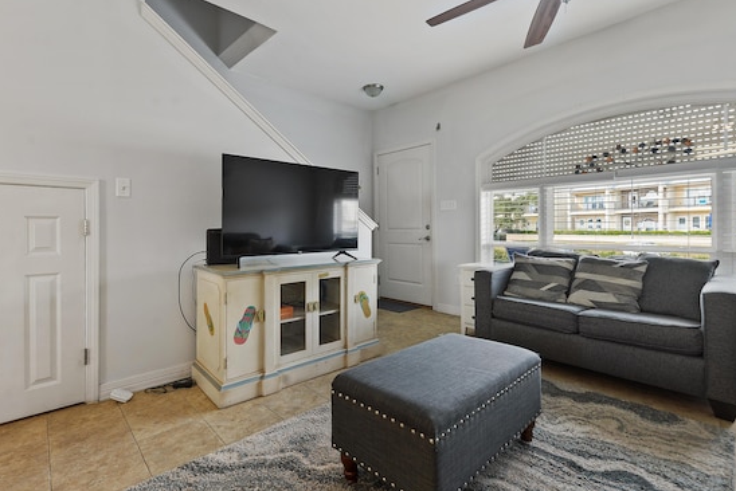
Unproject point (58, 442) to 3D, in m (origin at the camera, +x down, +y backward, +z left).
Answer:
(0.96, -1.74, 1.52)

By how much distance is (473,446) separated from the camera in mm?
1303

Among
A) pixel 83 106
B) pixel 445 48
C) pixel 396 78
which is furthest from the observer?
pixel 396 78

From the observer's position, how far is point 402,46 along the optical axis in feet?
11.0

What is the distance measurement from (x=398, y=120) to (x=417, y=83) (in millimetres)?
707

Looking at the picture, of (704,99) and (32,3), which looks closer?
(32,3)

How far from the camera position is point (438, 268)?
4.46m

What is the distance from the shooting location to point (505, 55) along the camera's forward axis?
11.7 ft

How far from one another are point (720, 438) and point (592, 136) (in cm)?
245

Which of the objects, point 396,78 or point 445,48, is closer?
point 445,48

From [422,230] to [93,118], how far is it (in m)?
3.51

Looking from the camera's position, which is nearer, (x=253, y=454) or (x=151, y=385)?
(x=253, y=454)

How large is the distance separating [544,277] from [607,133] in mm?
1442

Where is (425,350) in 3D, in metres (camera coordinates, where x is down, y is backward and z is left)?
(0.49, -1.70, -0.26)

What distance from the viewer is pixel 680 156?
2.89 meters

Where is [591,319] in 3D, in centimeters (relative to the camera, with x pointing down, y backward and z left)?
(48, -239, -143)

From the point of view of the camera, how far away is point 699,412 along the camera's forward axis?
6.81 ft

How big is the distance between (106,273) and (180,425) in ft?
3.37

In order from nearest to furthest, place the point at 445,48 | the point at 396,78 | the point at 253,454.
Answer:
the point at 253,454 < the point at 445,48 < the point at 396,78

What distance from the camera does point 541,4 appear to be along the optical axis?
2.27 metres

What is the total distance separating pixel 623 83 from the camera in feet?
10.2

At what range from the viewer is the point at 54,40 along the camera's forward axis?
200 centimetres

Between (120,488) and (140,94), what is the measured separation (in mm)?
2162
